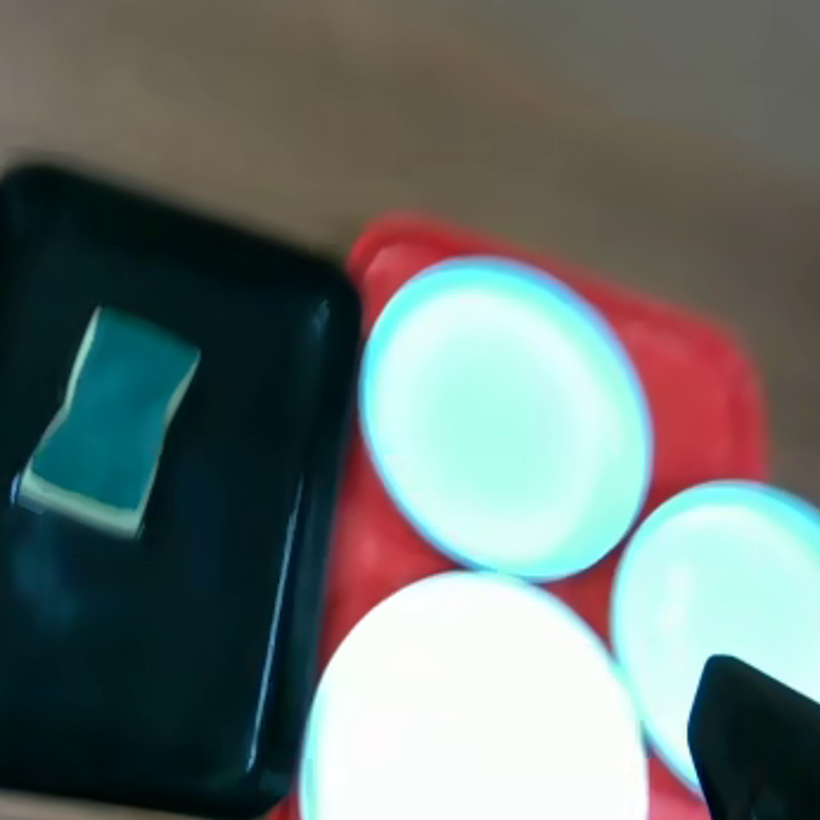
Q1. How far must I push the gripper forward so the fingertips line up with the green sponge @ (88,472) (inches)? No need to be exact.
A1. Approximately 9 inches

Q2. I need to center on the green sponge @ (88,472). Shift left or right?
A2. Left

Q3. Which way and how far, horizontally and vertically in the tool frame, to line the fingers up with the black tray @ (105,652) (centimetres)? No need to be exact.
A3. Left 9 centimetres, down 17 centimetres

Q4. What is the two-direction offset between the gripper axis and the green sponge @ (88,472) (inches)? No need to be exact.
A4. Left 4 inches, down 4 inches

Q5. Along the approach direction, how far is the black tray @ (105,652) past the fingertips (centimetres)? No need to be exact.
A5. Approximately 19 centimetres

